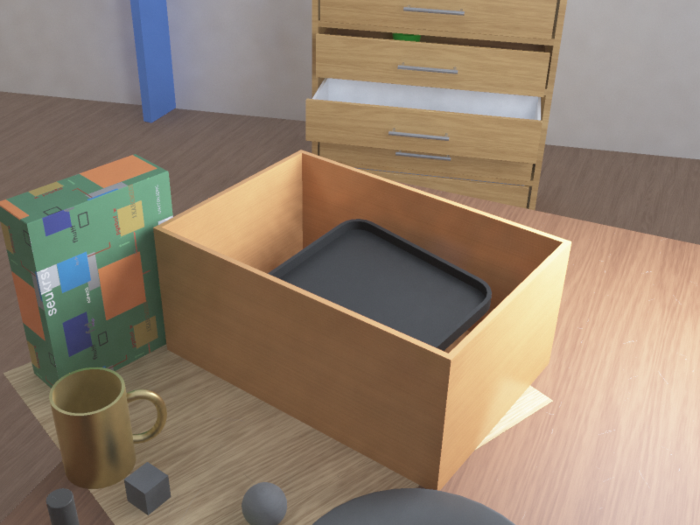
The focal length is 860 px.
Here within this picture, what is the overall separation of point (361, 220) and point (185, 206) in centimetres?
170.6

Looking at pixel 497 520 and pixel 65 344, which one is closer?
pixel 497 520

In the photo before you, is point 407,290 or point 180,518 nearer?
point 180,518

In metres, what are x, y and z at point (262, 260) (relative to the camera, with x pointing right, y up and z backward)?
(-0.114, 0.003, -1.134)

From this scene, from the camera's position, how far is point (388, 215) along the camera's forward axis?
1.08m

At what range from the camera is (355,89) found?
8.409ft

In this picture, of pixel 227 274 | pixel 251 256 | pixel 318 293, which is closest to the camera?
pixel 227 274

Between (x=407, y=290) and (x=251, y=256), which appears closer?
(x=407, y=290)

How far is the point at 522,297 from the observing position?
0.87 m

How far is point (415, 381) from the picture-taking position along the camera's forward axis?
80.8 cm

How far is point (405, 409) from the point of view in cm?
83.2

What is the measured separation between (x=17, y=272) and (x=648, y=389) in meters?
0.72

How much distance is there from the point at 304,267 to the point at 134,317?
0.21m

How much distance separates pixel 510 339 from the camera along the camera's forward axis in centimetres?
88.6

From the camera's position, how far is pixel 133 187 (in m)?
0.92

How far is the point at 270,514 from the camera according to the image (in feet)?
2.61

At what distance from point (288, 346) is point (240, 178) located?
6.625 ft

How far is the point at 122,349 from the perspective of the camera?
3.287 feet

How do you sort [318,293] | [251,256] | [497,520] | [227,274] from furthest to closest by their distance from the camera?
[251,256], [318,293], [227,274], [497,520]

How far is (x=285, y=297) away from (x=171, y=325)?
0.21m

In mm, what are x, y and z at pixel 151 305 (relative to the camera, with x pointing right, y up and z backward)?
(-232, -51, -1010)

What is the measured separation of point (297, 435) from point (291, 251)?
0.33 m

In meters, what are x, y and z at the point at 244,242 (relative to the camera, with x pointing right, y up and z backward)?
(-0.133, 0.025, -1.089)
